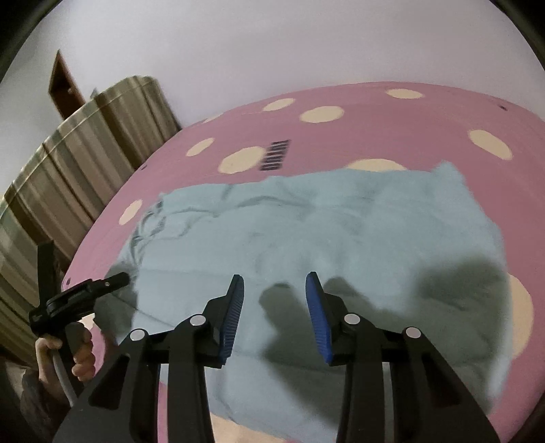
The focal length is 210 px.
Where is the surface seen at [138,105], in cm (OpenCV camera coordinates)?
(-67.9, -61.1, 73.5)

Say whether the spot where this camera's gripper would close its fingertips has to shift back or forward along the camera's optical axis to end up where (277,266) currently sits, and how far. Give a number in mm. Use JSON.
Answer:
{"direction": "forward", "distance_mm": 41}

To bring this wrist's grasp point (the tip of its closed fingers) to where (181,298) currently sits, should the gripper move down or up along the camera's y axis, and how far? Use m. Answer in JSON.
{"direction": "down", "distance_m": 0.029}

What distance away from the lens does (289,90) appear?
0.671 meters

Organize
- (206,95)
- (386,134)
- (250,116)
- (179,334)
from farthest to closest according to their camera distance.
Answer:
1. (206,95)
2. (250,116)
3. (386,134)
4. (179,334)

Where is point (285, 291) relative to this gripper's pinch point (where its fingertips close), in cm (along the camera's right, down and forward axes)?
(0.7, 1.1, 2.5)

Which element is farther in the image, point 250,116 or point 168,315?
point 250,116

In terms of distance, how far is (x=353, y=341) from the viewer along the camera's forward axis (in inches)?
2.64

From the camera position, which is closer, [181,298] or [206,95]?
[181,298]

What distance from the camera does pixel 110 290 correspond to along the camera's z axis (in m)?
0.185

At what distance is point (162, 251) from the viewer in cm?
23.5

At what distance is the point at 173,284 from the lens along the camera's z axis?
0.194m

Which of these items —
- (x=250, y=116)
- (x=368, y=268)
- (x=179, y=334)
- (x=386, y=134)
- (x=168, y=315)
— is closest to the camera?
(x=179, y=334)

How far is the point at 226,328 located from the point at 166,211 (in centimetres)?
27.1

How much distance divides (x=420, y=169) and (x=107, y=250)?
0.658 m

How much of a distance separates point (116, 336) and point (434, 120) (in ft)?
1.985

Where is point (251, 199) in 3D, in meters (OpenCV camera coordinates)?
(-0.027, -0.035, 0.239)

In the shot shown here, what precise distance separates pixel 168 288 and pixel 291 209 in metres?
0.151

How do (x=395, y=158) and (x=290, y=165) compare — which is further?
(x=290, y=165)

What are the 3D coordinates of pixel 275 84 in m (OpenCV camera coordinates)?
(-0.001, -0.558, 0.670)

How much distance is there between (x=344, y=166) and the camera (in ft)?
0.916

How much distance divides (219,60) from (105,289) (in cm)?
89.0

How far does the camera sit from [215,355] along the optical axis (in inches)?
2.44

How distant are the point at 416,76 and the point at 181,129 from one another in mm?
1156

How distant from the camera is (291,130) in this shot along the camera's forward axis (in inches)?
16.49

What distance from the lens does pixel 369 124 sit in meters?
0.333

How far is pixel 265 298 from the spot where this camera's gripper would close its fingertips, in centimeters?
3.3
